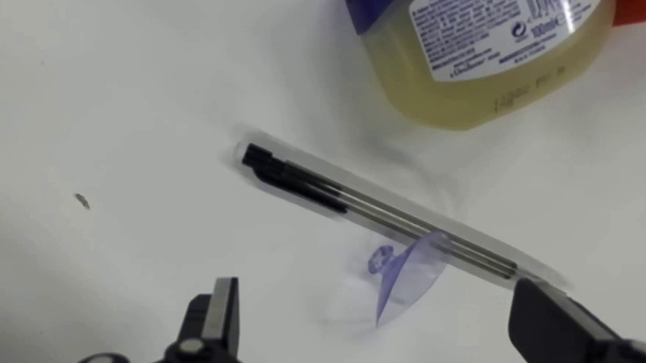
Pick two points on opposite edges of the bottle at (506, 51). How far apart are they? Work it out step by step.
Real size ~ 6.8 cm
Opposite edges: (366, 51), (599, 51)
Apparent size = 599 - 366 = 233 px
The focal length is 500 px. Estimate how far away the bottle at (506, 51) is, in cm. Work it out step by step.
Depth = focal length * real size / apparent size = 500 * 6.8 / 233 = 14.6 cm
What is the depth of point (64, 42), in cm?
18.0
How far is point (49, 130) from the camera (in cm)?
18.9
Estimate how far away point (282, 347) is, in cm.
22.0
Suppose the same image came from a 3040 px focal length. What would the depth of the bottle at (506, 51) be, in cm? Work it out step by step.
Depth = focal length * real size / apparent size = 3040 * 6.8 / 233 = 88.7 cm
